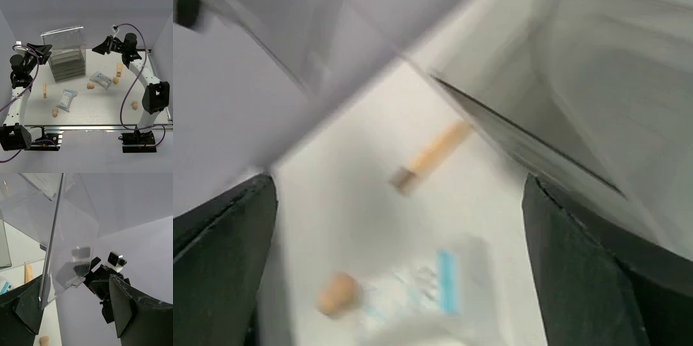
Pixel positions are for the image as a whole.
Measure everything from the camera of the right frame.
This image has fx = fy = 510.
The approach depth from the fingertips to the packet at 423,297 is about ten centimetres.
